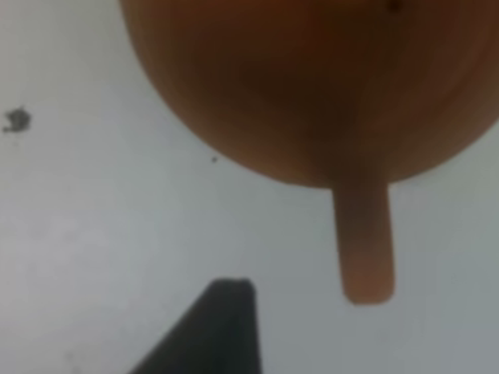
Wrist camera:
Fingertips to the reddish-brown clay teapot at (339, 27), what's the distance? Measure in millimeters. about 54 mm
